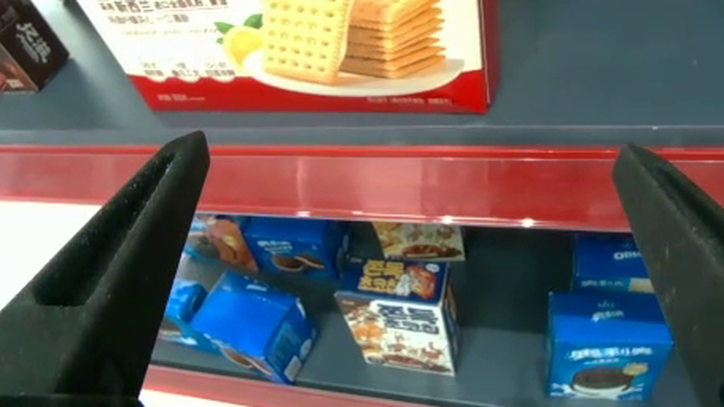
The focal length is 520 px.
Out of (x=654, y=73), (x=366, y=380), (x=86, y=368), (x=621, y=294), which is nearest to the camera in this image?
(x=86, y=368)

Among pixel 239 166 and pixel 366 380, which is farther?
pixel 366 380

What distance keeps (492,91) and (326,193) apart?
9.6 cm

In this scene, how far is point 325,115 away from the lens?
0.267 metres

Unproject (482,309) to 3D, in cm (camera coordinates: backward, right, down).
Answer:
(-61.4, 14.2, 12.3)

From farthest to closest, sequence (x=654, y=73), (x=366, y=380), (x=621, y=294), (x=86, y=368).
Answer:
(x=366, y=380) → (x=621, y=294) → (x=654, y=73) → (x=86, y=368)

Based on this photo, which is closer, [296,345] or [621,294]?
[621,294]

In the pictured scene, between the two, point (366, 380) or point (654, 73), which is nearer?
point (654, 73)

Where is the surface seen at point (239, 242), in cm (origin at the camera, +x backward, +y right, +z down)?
(-68.1, -15.8, 5.0)

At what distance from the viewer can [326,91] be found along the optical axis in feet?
0.838

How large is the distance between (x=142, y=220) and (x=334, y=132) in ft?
0.559

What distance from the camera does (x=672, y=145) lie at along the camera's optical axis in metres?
0.218

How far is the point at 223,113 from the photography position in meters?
0.289

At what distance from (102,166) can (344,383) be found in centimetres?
39.3

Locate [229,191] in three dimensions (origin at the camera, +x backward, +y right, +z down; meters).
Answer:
(-0.287, -0.072, -0.007)

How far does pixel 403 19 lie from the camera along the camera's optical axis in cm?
21.4

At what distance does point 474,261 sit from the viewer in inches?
25.60

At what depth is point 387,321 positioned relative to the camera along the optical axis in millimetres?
512

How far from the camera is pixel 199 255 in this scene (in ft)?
2.400

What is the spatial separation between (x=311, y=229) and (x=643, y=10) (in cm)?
44.2

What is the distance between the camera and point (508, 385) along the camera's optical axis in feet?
1.833

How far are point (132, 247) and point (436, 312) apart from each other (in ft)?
1.344

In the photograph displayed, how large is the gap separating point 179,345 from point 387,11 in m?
0.563
